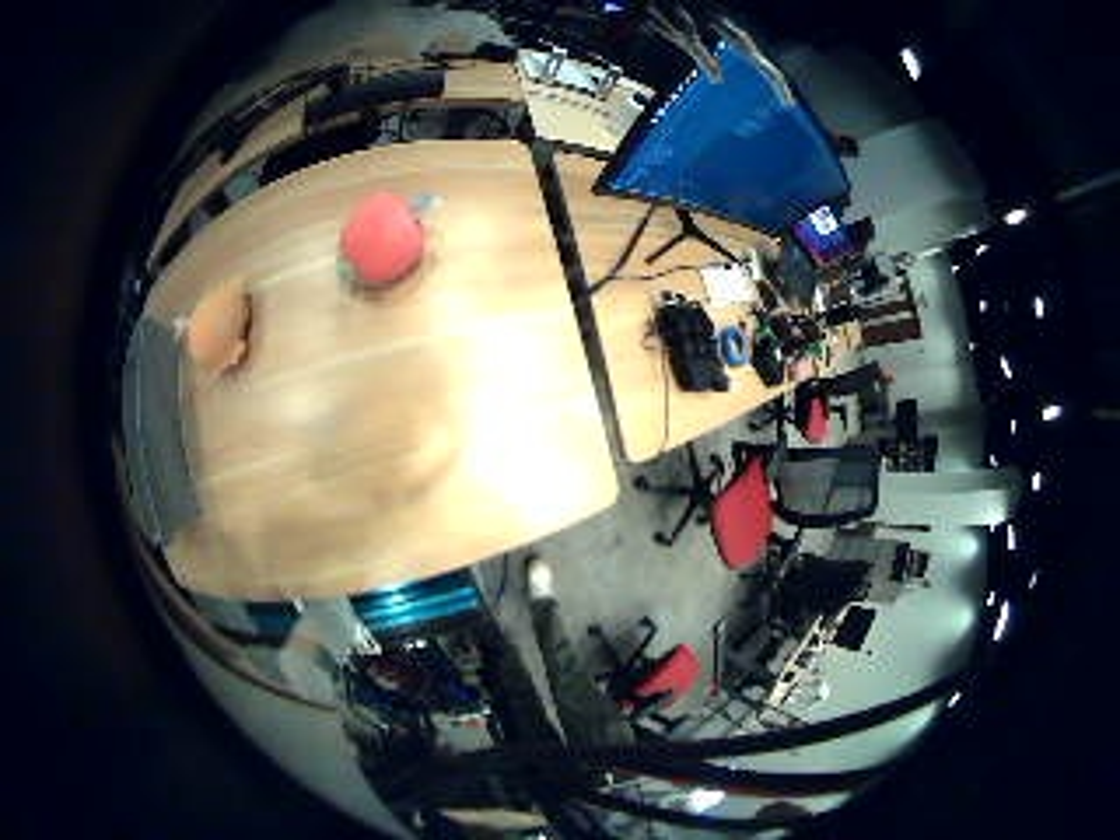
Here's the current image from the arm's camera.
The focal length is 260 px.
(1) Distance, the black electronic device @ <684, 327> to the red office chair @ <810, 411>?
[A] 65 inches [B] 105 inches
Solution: [A] 65 inches
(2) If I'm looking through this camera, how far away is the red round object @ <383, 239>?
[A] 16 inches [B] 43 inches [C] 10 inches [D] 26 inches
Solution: [C] 10 inches
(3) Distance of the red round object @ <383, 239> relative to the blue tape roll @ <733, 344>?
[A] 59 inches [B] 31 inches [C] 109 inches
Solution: [B] 31 inches
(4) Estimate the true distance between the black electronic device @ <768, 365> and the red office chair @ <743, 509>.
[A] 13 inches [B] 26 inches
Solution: [B] 26 inches
